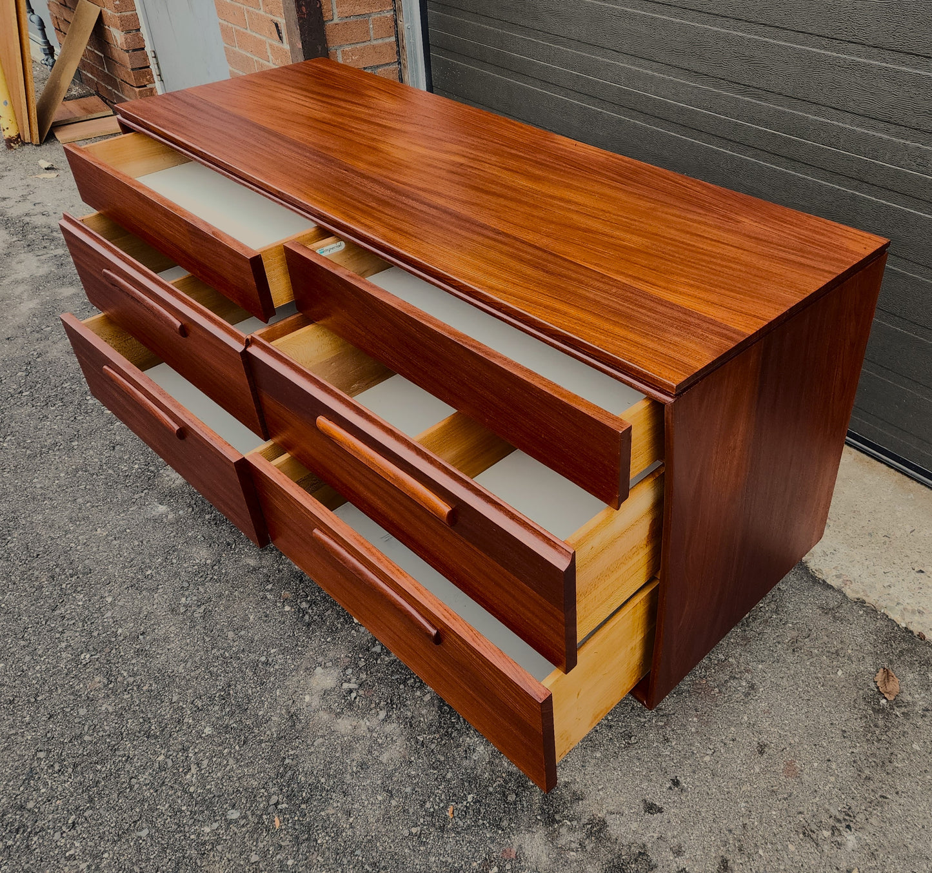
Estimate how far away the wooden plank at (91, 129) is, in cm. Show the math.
Edge pixels: (55, 136), (118, 123)
Actual size ≈ 30.8 cm
Size in the image = √((118 - 55)² + (136 - 123)²) = 64 px
Focal length ≈ 790 px
Distance = focal length × actual size / size in the image = 790 × 30.8 / 64 = 380.2 cm
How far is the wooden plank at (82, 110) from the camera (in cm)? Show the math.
Edge pixels: (52, 121), (112, 110)
Actual size ≈ 30.9 cm
Size in the image = √((112 - 52)² + (121 - 110)²) = 61 px
Distance = focal length × actual size / size in the image = 790 × 30.9 / 61 = 400.2 cm
